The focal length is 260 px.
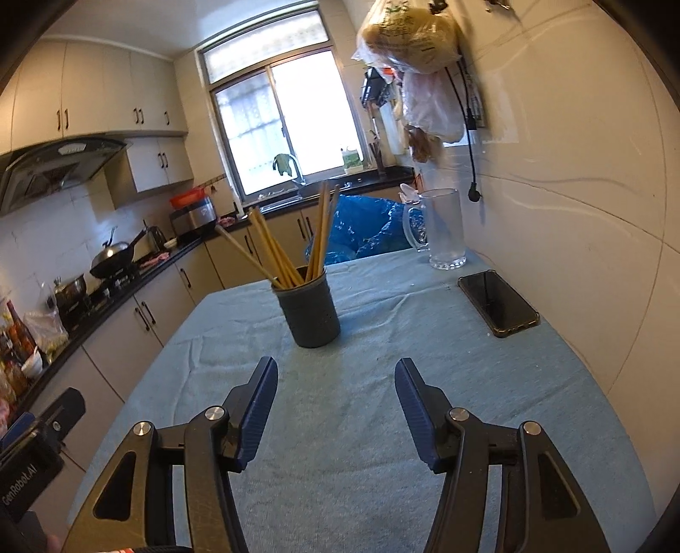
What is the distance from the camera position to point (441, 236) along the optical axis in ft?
1.541

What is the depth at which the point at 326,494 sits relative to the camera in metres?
0.183

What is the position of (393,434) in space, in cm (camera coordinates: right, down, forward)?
(5.8, 13.8, 22.7)

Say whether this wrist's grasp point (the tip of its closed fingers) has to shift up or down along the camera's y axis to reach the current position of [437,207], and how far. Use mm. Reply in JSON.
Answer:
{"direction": "up", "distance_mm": 197}

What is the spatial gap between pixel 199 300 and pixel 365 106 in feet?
5.870

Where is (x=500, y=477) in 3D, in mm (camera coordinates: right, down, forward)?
(141, 156, 146)

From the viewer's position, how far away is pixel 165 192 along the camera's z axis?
183.7cm

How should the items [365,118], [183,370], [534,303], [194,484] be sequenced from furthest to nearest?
1. [365,118]
2. [534,303]
3. [183,370]
4. [194,484]

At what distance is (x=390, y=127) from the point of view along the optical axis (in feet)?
4.648

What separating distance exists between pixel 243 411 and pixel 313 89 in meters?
2.296

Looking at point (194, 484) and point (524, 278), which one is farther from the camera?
point (524, 278)

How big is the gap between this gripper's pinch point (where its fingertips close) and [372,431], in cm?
15.2

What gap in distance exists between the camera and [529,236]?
0.436 m

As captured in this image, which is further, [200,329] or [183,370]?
[200,329]

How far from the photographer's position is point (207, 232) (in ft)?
5.397

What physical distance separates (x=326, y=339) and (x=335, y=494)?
0.226 m

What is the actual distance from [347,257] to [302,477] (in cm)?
73.4

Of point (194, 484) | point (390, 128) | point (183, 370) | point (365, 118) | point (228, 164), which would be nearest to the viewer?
point (194, 484)

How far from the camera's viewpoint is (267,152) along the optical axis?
192.7cm

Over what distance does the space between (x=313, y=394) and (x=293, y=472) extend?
4.14 inches

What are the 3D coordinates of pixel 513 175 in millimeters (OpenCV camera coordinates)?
(388, -257, 427)

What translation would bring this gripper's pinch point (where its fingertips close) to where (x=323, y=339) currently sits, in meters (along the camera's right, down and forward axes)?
(-0.018, 0.030, 0.248)

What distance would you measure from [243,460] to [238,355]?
0.373 metres

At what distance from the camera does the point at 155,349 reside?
104.9 centimetres

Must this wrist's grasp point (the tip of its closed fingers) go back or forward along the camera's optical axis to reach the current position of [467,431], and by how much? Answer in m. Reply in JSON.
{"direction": "back", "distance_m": 0.065}

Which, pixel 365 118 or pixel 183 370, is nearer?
pixel 183 370

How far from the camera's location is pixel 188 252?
1449mm
